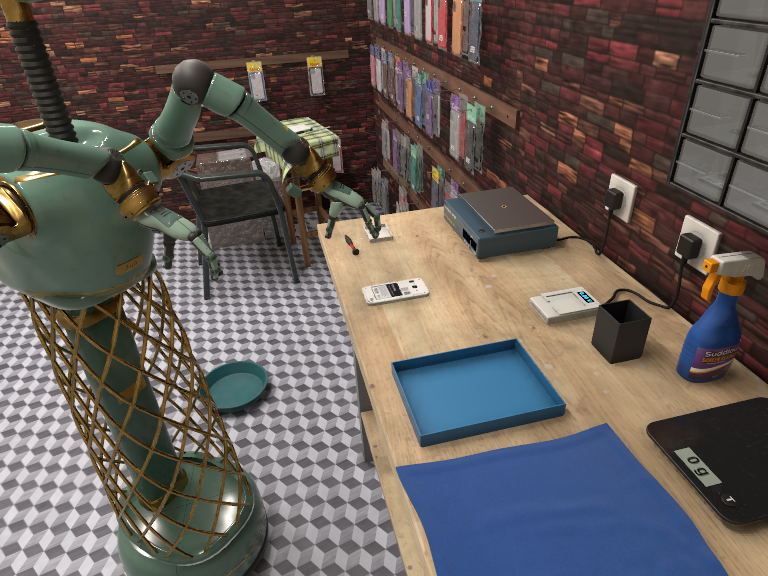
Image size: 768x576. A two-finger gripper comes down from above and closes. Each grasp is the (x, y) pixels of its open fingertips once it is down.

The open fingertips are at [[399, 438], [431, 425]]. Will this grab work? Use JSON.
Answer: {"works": true}

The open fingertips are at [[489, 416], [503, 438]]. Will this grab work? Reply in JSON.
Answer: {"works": true}

